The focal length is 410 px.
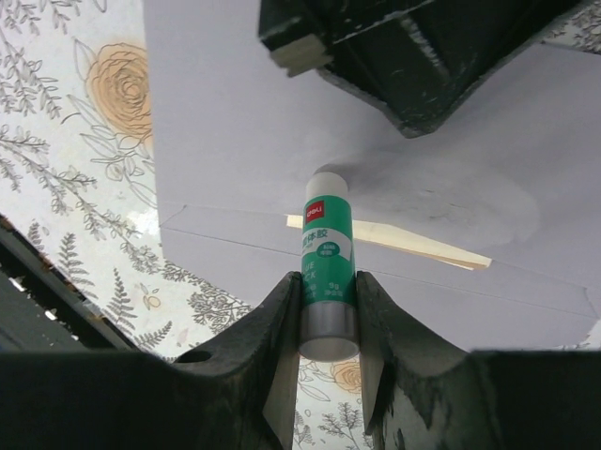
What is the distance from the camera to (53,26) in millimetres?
173

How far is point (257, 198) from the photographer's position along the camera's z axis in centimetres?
19.1

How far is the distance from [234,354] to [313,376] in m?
0.18

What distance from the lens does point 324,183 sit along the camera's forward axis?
0.17 meters

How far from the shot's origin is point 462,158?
16.1 cm

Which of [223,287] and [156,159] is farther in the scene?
[223,287]

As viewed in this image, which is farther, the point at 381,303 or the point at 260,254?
the point at 260,254

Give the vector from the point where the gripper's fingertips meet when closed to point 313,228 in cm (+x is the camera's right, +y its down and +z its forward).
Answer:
(-0.6, -1.9, 0.1)

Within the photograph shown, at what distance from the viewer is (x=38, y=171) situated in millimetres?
210

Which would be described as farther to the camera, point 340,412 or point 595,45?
point 340,412

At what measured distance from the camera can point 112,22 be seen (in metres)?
0.17

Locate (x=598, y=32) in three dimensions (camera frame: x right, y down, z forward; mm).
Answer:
(102, -66, 131)

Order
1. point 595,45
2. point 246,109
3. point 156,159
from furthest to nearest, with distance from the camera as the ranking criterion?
point 156,159
point 246,109
point 595,45

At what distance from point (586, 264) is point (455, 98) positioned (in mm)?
109

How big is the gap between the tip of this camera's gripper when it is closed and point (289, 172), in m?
0.06

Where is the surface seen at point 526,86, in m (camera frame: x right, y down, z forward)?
(0.083, -0.051, 0.143)

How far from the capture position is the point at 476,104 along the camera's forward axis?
15.0 centimetres

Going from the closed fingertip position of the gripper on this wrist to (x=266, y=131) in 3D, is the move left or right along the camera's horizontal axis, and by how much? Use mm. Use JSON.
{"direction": "left", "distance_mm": 25}

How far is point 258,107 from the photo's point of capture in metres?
0.17

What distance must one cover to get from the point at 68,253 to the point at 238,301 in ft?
0.32

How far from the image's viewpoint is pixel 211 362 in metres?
0.07

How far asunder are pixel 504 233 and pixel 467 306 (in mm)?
43

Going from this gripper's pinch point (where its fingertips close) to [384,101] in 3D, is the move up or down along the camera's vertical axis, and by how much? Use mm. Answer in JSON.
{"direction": "up", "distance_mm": 58}

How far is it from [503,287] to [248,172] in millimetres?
131

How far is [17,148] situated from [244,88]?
0.12 m

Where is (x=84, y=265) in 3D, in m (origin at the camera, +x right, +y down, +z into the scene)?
(-0.120, 0.023, 0.235)

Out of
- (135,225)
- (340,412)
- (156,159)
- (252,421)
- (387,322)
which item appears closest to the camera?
(252,421)
